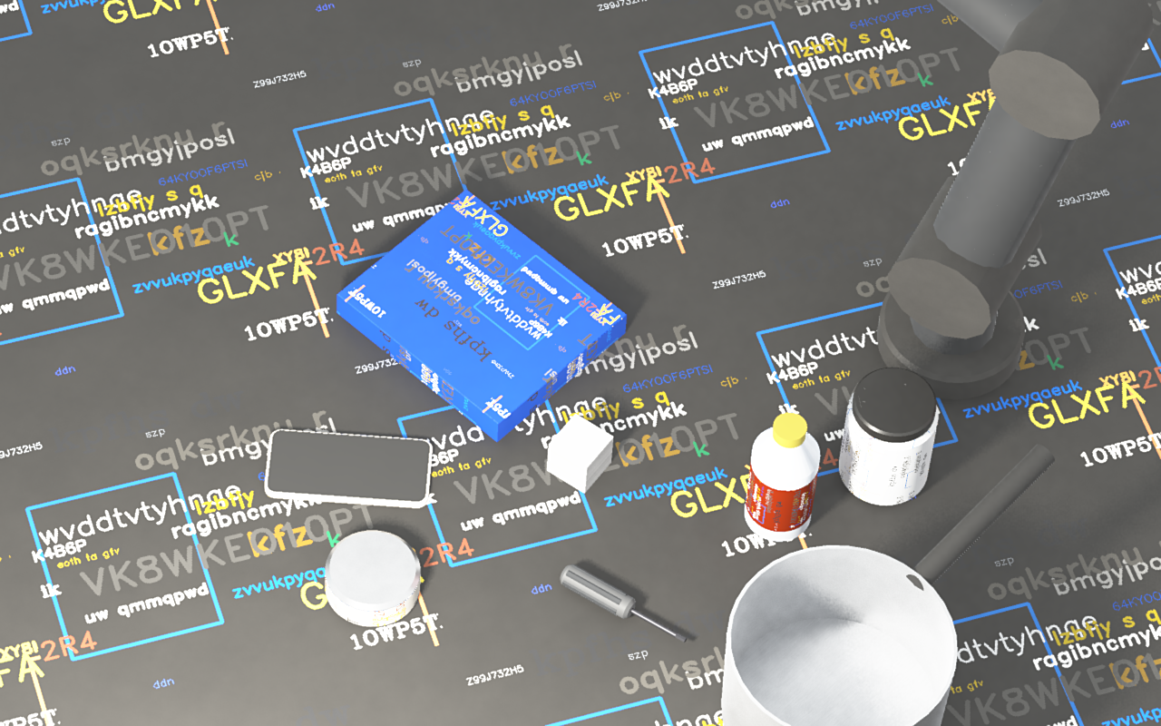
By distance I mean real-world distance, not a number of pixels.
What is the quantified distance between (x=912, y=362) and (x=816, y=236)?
190mm

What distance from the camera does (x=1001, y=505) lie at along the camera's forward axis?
4098mm

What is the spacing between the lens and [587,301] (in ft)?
14.197

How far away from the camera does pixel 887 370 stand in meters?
4.194

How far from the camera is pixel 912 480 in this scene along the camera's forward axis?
422.0 centimetres

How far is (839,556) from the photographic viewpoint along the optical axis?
409.3cm

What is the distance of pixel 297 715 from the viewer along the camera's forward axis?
4094mm

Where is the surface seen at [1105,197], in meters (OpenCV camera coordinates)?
(0.503, -0.159, 4.463)

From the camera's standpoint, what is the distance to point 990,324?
429.0 centimetres

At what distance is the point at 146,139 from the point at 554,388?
19.05 inches

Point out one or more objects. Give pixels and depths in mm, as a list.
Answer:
- phone (348, 468): 4236 mm
- cube (580, 453): 4216 mm

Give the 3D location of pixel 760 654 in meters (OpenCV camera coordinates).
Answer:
(0.160, 0.260, 4.146)

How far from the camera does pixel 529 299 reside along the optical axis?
4326mm

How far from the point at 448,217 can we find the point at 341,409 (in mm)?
224

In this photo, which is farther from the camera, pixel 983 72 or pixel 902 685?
pixel 983 72

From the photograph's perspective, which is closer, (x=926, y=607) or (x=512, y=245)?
(x=926, y=607)

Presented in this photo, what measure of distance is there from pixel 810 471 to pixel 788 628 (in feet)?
0.469
